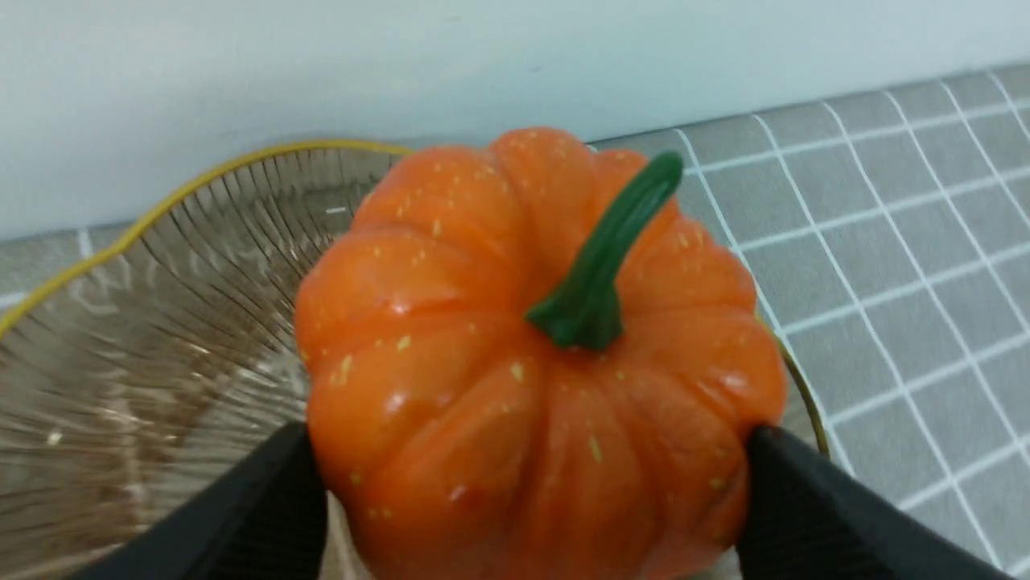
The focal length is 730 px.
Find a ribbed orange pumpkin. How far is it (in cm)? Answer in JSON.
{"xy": [531, 354], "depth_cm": 9.9}
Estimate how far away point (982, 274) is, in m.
0.378
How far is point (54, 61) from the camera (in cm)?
17.7
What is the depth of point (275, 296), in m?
0.241
